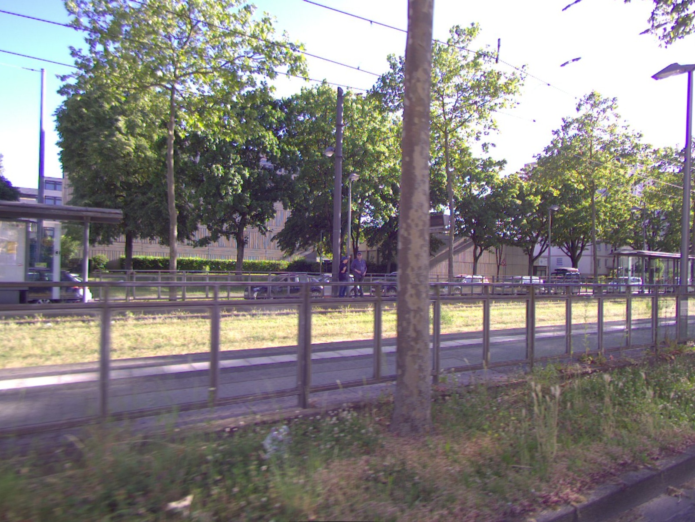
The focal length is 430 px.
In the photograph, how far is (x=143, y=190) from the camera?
110ft

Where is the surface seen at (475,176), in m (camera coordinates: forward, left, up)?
(38.36, -11.35, 7.19)

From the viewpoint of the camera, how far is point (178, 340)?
25.5 feet

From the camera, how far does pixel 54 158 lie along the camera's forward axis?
108 ft

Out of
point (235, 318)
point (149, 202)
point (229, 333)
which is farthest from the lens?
point (149, 202)

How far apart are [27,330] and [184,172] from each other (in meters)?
27.8

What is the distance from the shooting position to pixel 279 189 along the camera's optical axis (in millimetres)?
28411

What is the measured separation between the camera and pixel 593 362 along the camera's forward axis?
5.49 m

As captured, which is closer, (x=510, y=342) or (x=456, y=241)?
(x=510, y=342)

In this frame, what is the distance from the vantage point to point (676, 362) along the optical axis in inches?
225

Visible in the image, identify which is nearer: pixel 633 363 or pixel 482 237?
pixel 633 363

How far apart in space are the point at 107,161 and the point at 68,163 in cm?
451

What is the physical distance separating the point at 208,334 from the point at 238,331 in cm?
79

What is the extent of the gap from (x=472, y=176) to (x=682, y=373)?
34969mm

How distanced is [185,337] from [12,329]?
3.87 m

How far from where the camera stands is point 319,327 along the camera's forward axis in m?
9.67

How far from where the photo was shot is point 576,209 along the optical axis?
41619mm

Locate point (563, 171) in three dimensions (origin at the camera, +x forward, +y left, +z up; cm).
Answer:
(2693, -1337, 532)

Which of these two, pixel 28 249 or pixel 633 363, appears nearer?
pixel 633 363

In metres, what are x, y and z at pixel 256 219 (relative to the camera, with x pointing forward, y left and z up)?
(34.11, 7.24, 3.14)

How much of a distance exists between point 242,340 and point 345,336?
6.60 ft

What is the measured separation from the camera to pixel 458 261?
5269 centimetres

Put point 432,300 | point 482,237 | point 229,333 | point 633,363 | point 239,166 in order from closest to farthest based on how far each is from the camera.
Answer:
point 432,300 → point 633,363 → point 229,333 → point 239,166 → point 482,237
